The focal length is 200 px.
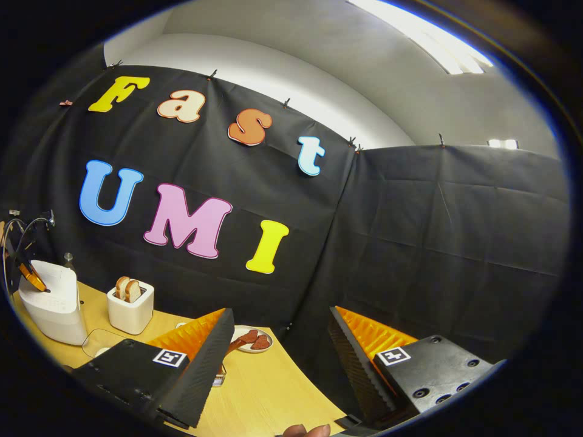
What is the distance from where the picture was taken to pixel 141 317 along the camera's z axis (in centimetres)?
41.6

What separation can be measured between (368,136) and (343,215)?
141.7 centimetres

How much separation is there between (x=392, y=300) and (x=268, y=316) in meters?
0.663

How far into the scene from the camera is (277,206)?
983mm

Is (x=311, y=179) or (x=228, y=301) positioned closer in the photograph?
(x=228, y=301)

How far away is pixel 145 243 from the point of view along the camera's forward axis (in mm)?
673

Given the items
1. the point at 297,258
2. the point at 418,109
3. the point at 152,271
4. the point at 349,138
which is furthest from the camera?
the point at 418,109

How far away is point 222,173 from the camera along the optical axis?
2.789ft

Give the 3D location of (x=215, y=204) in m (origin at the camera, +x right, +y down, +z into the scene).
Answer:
(-0.342, -0.075, 0.832)

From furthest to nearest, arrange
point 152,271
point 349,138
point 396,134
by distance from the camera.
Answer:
point 396,134
point 349,138
point 152,271

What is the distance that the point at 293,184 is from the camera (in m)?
1.040

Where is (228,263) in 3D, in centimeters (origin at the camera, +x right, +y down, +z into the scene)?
(-29.4, 24.2, 85.6)

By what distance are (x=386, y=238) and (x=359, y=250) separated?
0.161m

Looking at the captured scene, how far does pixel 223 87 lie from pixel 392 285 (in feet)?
4.849

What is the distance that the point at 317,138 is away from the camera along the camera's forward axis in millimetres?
1144

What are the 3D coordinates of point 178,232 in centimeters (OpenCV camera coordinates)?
(-49.8, 6.6, 74.9)

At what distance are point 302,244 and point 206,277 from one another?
54.0cm

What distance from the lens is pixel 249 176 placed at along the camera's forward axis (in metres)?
0.914

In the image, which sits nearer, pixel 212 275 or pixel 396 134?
pixel 212 275

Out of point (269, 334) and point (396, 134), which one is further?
point (396, 134)

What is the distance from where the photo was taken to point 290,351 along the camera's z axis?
3.028 feet

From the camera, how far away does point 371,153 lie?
1192 mm

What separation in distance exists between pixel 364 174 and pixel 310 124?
1.684 ft
